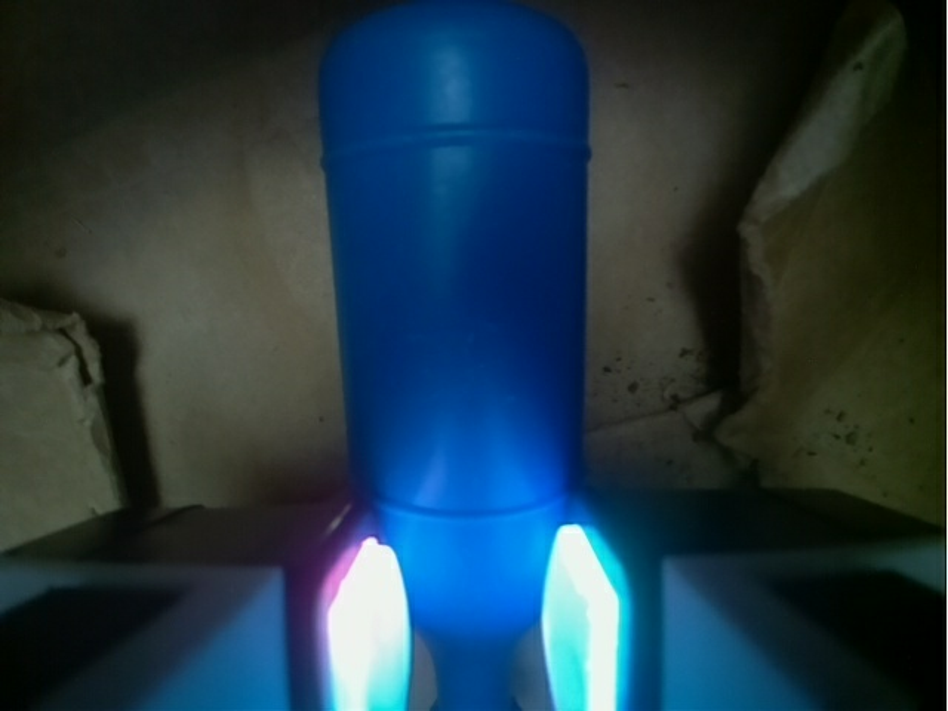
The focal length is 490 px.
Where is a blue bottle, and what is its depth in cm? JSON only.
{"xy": [455, 102], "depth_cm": 5.3}
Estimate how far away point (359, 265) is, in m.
0.061
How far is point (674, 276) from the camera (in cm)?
8.0
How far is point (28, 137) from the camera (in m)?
0.073
